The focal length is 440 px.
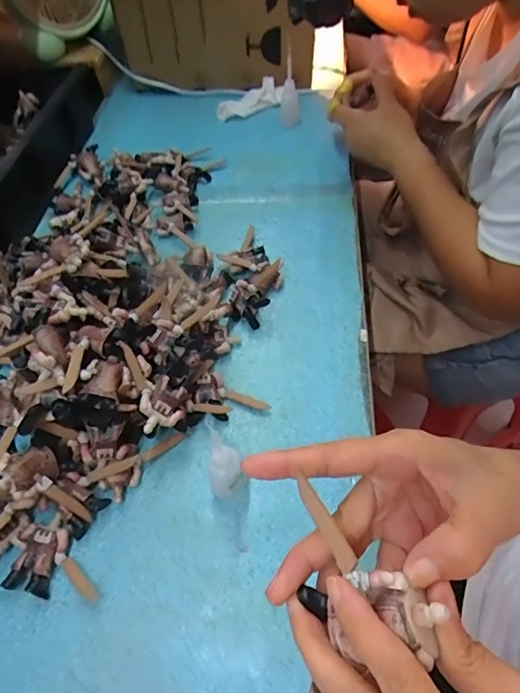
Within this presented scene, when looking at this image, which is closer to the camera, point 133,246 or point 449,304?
point 133,246

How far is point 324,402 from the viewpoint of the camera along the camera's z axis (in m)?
0.42

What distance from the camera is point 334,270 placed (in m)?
0.52

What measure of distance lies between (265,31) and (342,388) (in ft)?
1.88

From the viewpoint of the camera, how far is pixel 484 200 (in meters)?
0.48

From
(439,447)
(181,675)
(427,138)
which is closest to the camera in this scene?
(439,447)

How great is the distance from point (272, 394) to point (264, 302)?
3.85 inches

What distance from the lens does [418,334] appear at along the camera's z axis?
24.24 inches

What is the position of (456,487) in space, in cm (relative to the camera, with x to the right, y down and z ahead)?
(8.7, 6.3, 19.6)

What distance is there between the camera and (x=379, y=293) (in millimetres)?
622

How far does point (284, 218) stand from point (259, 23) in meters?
0.33

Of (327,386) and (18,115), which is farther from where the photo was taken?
(18,115)

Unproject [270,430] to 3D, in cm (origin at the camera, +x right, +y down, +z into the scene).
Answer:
(1.0, 7.7, 40.6)

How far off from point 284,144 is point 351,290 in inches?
11.54

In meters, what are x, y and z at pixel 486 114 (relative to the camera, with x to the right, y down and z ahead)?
(0.230, -0.235, 0.450)

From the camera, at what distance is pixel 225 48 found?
0.70 m

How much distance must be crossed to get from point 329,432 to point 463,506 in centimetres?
21.5

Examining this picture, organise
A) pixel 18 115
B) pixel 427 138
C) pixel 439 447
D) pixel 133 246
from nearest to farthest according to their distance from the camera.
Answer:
pixel 439 447, pixel 133 246, pixel 427 138, pixel 18 115

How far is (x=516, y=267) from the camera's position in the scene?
0.47 metres

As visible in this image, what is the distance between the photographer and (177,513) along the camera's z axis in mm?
364

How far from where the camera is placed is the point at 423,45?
0.96m

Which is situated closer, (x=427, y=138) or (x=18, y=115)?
(x=427, y=138)

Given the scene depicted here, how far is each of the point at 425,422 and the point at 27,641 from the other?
0.91m
